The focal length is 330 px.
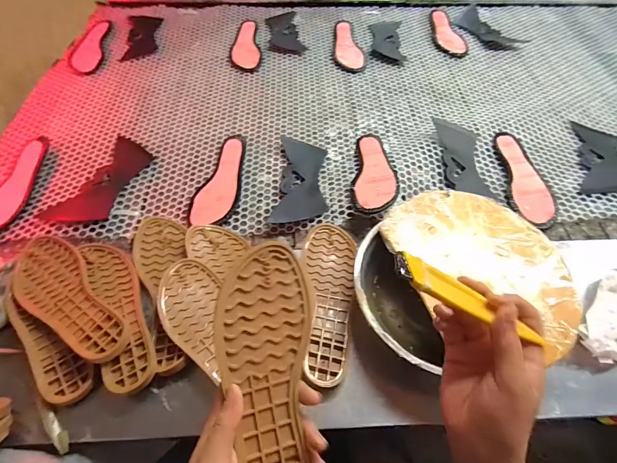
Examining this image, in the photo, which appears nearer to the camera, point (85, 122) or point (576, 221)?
point (576, 221)

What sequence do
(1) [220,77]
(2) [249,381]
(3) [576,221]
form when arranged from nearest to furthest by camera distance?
(2) [249,381]
(3) [576,221]
(1) [220,77]

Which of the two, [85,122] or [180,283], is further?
[85,122]

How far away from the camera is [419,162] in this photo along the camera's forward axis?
61.9 centimetres

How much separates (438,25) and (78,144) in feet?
3.117

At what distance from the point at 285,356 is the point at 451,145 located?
21.19 inches

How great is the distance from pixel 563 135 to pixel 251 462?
822mm

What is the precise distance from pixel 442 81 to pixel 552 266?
56.2 cm

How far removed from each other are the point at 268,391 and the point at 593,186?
68.1 cm

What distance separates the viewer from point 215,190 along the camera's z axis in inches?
23.44

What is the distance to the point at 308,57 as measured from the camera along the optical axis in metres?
0.845

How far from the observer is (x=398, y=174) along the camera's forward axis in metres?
0.592

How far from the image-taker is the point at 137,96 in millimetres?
750

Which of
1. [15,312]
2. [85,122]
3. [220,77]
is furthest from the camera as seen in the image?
[220,77]

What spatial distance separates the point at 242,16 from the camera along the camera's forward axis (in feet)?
3.081

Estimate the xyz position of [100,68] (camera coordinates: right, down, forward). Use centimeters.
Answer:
(-50.6, -39.6, 80.9)

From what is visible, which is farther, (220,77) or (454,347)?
(220,77)

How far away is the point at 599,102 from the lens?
77.1cm

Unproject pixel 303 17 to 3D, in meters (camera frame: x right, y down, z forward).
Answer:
(-0.013, -0.608, 0.947)

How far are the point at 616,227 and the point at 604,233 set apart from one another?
22mm

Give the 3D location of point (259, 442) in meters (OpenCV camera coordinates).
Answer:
(-0.039, 0.167, 0.263)

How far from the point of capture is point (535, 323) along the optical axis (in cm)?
26.8

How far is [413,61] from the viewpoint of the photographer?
33.12 inches
